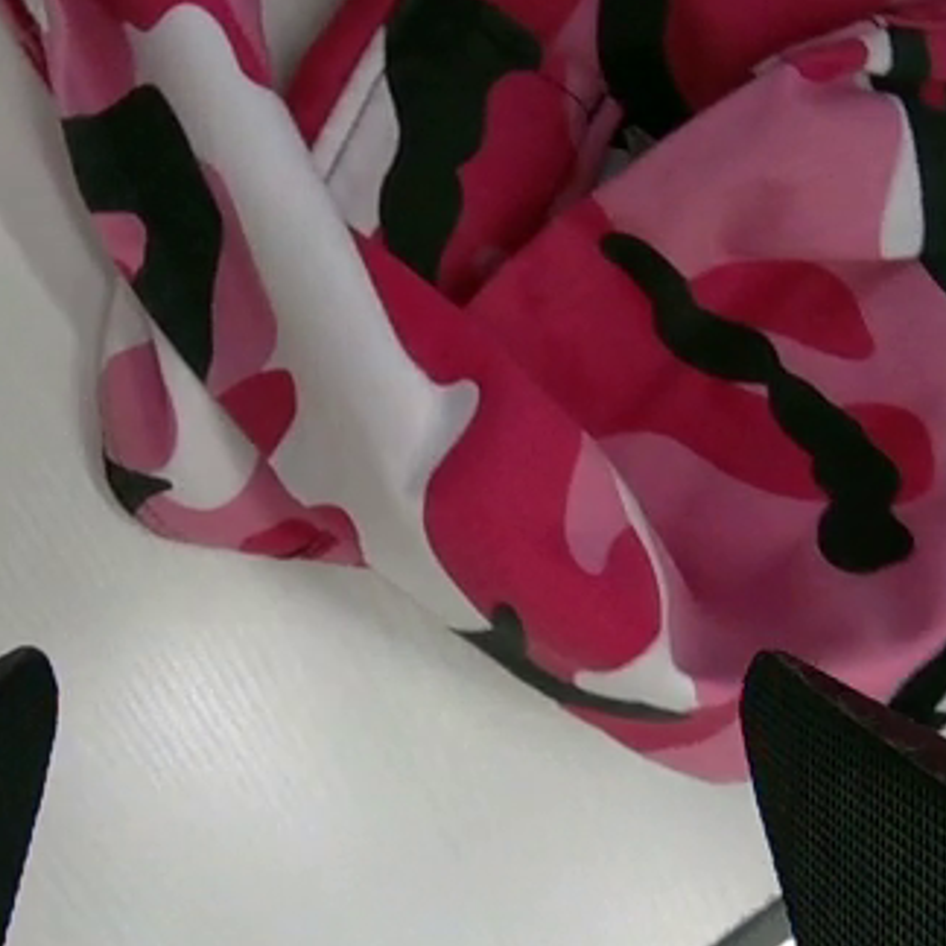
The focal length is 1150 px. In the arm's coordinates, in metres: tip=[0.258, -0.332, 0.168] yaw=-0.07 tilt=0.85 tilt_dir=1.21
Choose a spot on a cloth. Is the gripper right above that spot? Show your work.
Cloth: at (745, 246)
Going straight down, the gripper lands at: (212, 573)
Offset right in the image ≈ 0.107 m
Offset up in the image ≈ 0.077 m
Image right, in the arm's axes = (cos(yaw), sin(yaw)) = (cos(-0.07), sin(-0.07)) = (0.998, -0.070)
Image up, in the arm's axes = (-sin(yaw), cos(yaw)) = (0.070, 0.998)
Move = offset right · image right + offset up · image up = 0.107 · (0.998, -0.070) + 0.077 · (0.070, 0.998) = (0.112, 0.069) m
Target = tip + move = (0.258, -0.332) + (0.112, 0.069) = (0.370, -0.263) m
Distance to move = √(0.112² + 0.069²) = 0.132 m
Lined up (within 0.02 m)? 0.132 ≥ 0.02, so no
